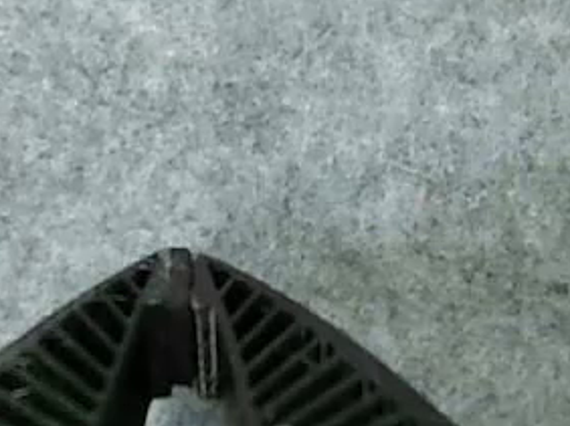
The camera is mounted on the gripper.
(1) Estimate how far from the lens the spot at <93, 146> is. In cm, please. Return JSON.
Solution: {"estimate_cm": 14.4}
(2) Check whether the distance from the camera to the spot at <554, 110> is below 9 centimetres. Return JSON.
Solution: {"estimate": false}
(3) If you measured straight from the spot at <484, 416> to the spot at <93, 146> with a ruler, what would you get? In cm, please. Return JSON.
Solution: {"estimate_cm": 7.1}
